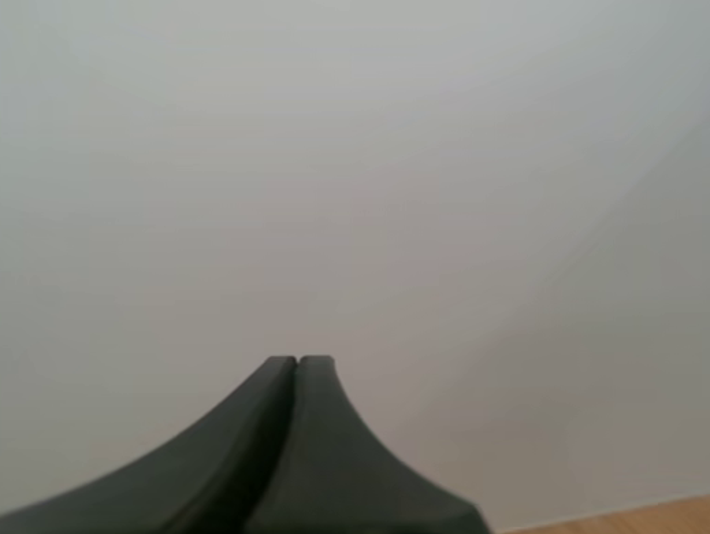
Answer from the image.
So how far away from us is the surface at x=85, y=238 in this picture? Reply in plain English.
From where the picture was taken, the surface at x=85, y=238 is about 48.1 cm away.
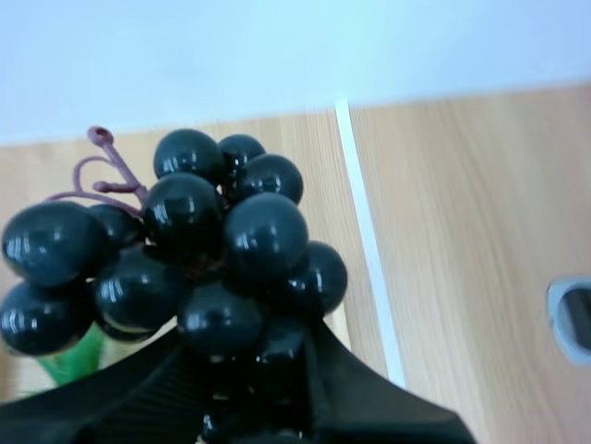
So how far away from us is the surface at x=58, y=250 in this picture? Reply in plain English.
From where the picture was taken, the surface at x=58, y=250 is about 8.4 cm away.
